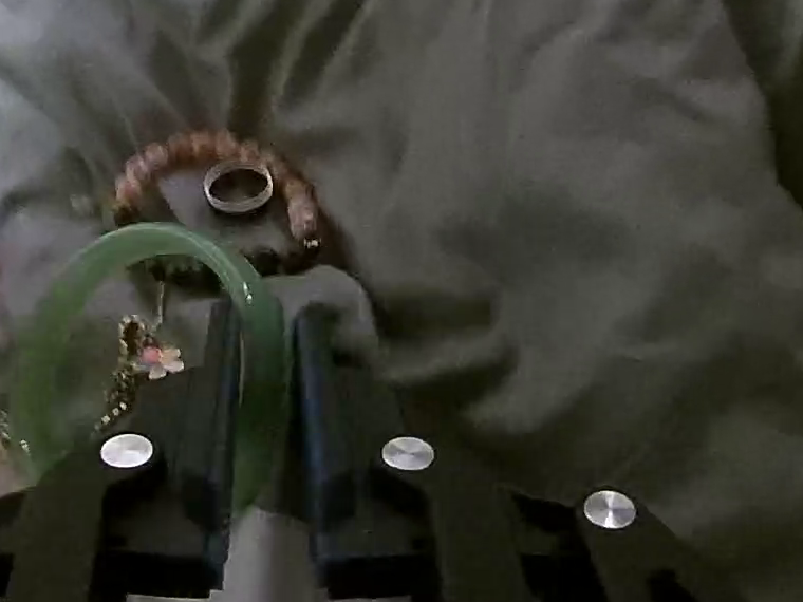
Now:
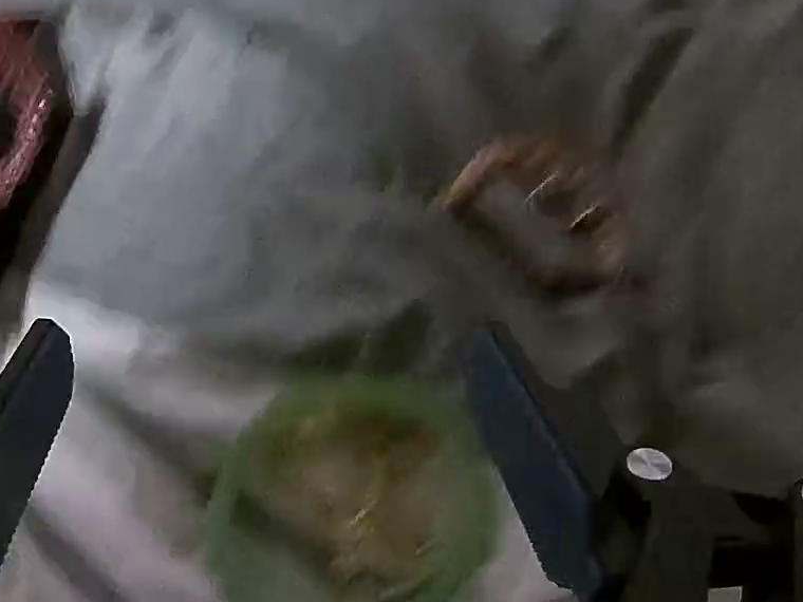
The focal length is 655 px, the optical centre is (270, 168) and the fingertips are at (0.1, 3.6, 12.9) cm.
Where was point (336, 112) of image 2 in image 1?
[28, 126]
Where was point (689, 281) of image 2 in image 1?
[387, 248]
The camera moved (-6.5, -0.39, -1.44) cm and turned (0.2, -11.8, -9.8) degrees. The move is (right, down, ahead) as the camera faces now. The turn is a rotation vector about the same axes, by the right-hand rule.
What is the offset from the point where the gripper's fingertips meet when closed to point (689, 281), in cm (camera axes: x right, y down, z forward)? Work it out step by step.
Same point in image 1: (387, 248)
Lens distortion: too large to triangulate
Depth: about 16.1 cm
Right of the camera: about 12.3 cm
Down from the camera: about 3.3 cm
Offset = (right, down, depth) - fingertips = (12.3, 3.3, 16.1) - (0.1, 3.6, 12.9) = (12.2, -0.3, 3.2) cm
Would closing now pinch that exact spot? no
